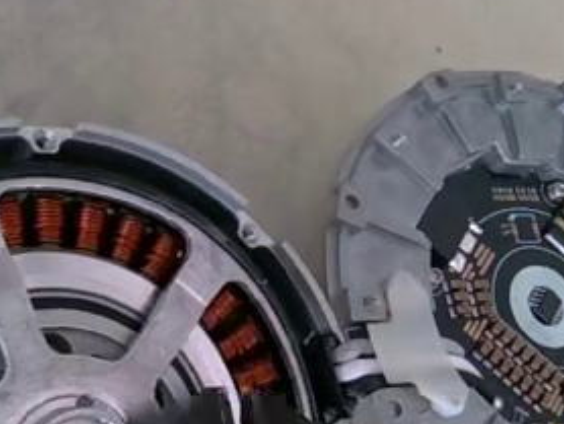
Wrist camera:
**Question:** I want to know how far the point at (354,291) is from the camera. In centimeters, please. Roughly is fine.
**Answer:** About 13 centimeters from the camera.

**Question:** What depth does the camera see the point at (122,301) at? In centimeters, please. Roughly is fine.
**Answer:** It's about 10 centimeters away.

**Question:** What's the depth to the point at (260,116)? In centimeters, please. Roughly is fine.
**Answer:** The depth is 17 centimeters.

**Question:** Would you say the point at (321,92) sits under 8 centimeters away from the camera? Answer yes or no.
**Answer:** no

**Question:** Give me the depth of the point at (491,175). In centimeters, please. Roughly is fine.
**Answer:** Depth: 15 centimeters.

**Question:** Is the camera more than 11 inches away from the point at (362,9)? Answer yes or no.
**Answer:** no

